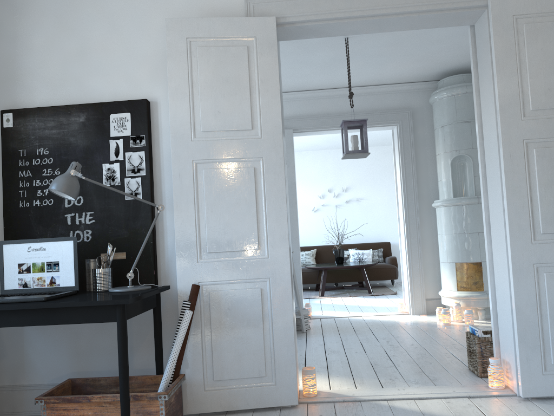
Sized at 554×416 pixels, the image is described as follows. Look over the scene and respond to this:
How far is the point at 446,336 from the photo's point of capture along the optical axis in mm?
4511

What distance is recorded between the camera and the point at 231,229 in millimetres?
2828

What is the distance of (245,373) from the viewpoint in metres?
2.79

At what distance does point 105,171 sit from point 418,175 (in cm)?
406

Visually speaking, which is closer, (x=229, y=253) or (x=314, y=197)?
(x=229, y=253)

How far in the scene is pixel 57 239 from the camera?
2629 millimetres

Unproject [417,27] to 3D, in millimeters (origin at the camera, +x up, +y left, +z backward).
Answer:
(1230, -912, -3117)

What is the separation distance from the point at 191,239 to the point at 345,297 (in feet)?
17.6

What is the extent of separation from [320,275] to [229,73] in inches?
252

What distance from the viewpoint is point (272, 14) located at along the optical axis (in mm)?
2964

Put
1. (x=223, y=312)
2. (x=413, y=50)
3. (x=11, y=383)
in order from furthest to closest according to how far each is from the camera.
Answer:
(x=413, y=50), (x=11, y=383), (x=223, y=312)

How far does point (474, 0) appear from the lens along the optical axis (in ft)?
9.46

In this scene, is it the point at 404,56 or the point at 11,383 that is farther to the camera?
the point at 404,56

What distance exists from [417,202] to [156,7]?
12.8 feet

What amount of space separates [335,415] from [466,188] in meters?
3.56

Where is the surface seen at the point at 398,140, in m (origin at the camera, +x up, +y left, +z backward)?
(0.94, -1.50, -5.90)

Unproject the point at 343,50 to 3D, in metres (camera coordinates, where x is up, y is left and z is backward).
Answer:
(1.64, -0.65, -4.73)

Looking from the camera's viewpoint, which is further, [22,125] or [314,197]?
[314,197]

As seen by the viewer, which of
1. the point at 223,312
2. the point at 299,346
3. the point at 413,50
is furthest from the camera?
the point at 413,50

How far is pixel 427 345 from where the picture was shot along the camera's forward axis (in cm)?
420

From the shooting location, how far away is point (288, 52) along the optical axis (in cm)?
468

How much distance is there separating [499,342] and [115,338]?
2435mm

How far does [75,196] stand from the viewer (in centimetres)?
253
